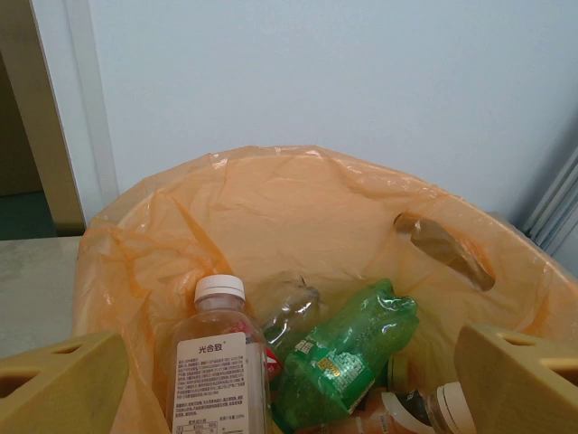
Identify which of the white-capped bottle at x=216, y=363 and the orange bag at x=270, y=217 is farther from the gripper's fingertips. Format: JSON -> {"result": "orange bag"}
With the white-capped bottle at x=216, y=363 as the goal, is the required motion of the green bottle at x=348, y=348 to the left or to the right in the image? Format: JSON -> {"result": "left"}
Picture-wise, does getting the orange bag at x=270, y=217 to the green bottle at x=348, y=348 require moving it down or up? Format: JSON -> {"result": "down"}
